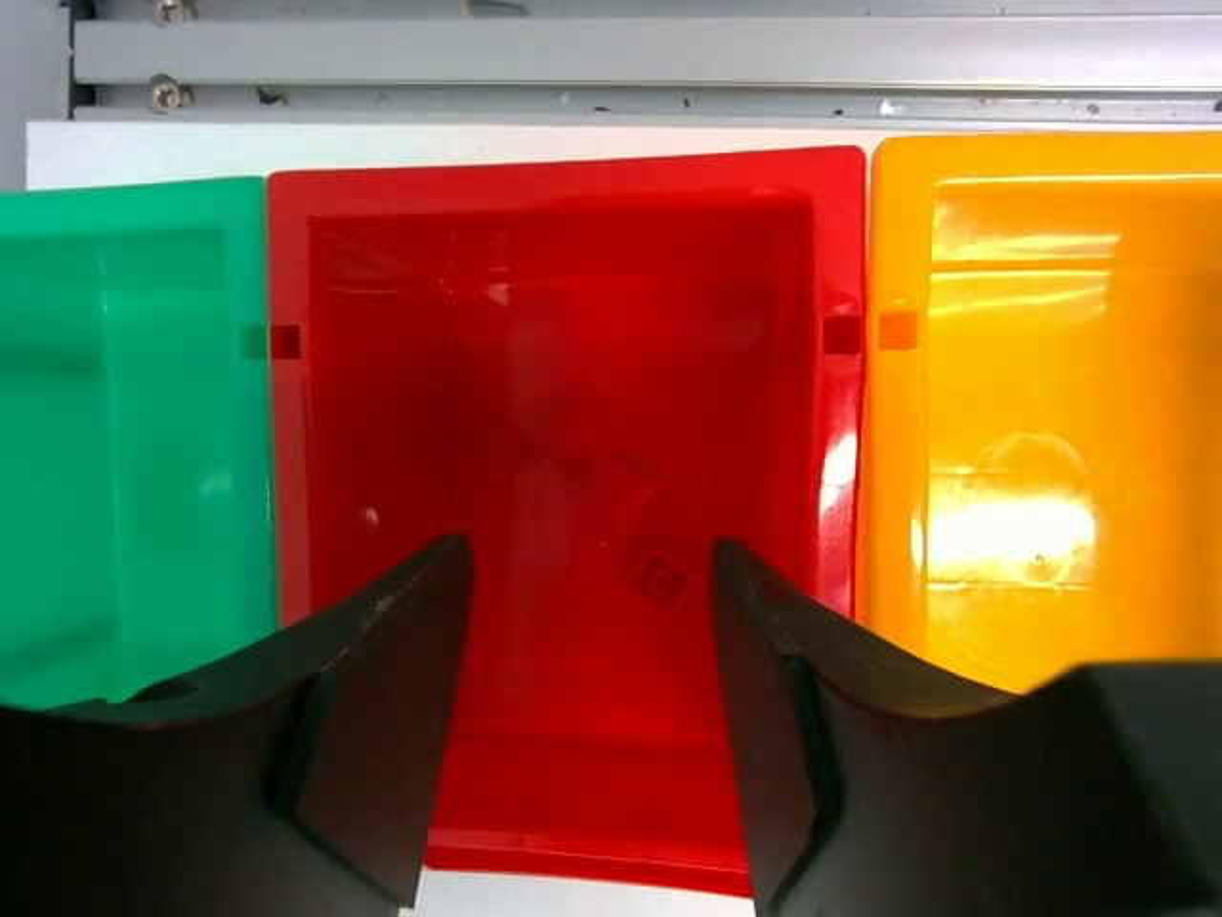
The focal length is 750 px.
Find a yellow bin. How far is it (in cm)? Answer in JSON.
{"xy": [1041, 533], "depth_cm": 20.5}
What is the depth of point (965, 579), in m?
0.209
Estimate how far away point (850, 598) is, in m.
0.139
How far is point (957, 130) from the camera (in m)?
0.222
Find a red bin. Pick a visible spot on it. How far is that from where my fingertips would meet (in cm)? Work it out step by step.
Where the fingertips would meet: pixel (586, 551), depth ~ 14.9 cm
Red bin: pixel (587, 367), depth ~ 22.1 cm
Forward = object depth - fingertip depth = 22.1 - 14.9 = 7.2 cm
Right of the fingertips ~ -0.3 cm
Down from the fingertips ~ -4.6 cm
Total distance = sqrt(forward**2 + right**2 + down**2) = sqrt(7.2**2 + (-0.3)**2 + (-4.6)**2) = 8.5 cm
